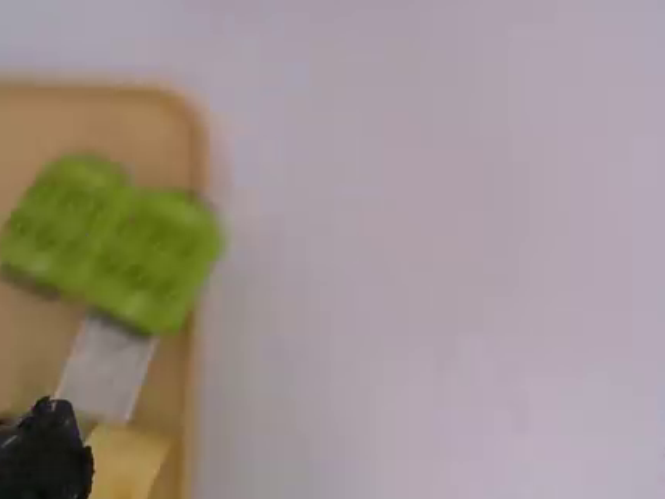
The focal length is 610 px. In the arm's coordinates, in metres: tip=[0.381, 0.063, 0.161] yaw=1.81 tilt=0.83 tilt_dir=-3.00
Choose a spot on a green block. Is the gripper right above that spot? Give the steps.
Green block: at (111, 241)
Going straight down, the gripper lands at: (330, 445)
Offset right in the picture ≈ -0.096 m
Offset up in the picture ≈ 0.081 m
Picture right, in the arm's axes = (cos(yaw), sin(yaw)) = (cos(1.81), sin(1.81)) = (-0.237, 0.972)
Picture up, in the arm's axes = (-sin(yaw), cos(yaw)) = (-0.972, -0.237)
Move = offset right · picture right + offset up · picture up = -0.096 · (-0.237, 0.972) + 0.081 · (-0.972, -0.237) = (-0.056, -0.113) m
New position = tip + move = (0.381, 0.063) + (-0.056, -0.113) = (0.325, -0.050) m
Distance to move = √((-0.056)² + (-0.113)²) = 0.126 m
Lined up (within 0.02 m)? 0.126 ≥ 0.02, so no
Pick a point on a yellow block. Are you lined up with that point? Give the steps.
Yellow block: at (120, 493)
Going straight down, the gripper lands at: (330, 445)
Offset right in the picture ≈ -0.084 m
Offset up in the picture ≈ -0.018 m
Picture right, in the arm's axes = (cos(yaw), sin(yaw)) = (cos(1.81), sin(1.81)) = (-0.237, 0.972)
Picture up, in the arm's axes = (-sin(yaw), cos(yaw)) = (-0.972, -0.237)
Move = offset right · picture right + offset up · picture up = -0.084 · (-0.237, 0.972) + (-0.018) · (-0.972, -0.237) = (0.037, -0.077) m
New position = tip + move = (0.381, 0.063) + (0.037, -0.077) = (0.418, -0.014) m
Distance to move = √(0.037² + (-0.077)²) = 0.085 m
Lined up (within 0.02 m)? 0.085 ≥ 0.02, so no
